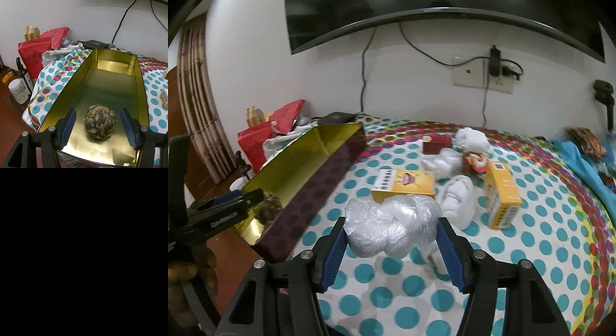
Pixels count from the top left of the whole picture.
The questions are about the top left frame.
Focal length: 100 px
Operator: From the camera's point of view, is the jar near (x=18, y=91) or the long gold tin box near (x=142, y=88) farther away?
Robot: The jar.
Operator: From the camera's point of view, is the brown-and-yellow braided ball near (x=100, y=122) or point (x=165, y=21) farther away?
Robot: Point (x=165, y=21).
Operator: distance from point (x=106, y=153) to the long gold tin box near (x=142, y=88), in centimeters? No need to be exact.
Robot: Roughly 15 centimeters.
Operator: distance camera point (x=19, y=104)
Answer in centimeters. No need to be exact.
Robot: Roughly 42 centimeters.
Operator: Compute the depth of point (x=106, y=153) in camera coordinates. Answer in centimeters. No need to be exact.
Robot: Roughly 13 centimeters.
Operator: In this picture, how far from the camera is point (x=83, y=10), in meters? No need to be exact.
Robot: Roughly 0.44 meters.
